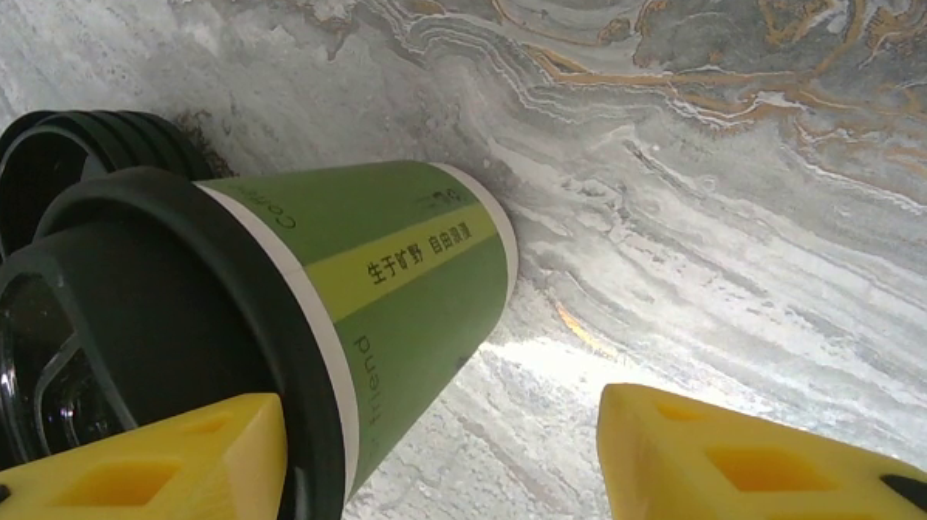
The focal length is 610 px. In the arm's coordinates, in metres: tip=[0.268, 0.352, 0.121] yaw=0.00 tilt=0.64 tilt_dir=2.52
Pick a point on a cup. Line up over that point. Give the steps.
Cup: at (386, 280)
Going straight down, the gripper lands at: (618, 276)
Offset right in the picture ≈ -0.023 m
Offset up in the picture ≈ 0.015 m
Picture right, in the arm's axes = (cos(yaw), sin(yaw)) = (cos(0.00), sin(0.00)) = (1.000, 0.000)
Picture up, in the arm's axes = (-sin(yaw), cos(yaw)) = (0.000, 1.000)
Move = offset right × picture right + offset up × picture up = -0.023 × (1.000, 0.000) + 0.015 × (0.000, 1.000) = (-0.023, 0.015) m
Goal = tip + move = (0.268, 0.352) + (-0.023, 0.015) = (0.245, 0.367) m
Distance to move = √((-0.023)² + 0.015²) = 0.027 m
Lined up already (within 0.02 m)? 0.027 ≥ 0.02, so no
